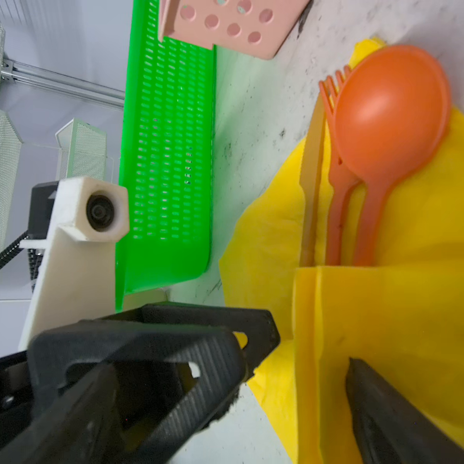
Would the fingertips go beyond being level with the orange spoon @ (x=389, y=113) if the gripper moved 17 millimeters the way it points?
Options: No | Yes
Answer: No
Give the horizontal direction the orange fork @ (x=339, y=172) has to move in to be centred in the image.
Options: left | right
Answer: left
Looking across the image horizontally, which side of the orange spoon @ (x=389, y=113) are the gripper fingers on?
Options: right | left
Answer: left
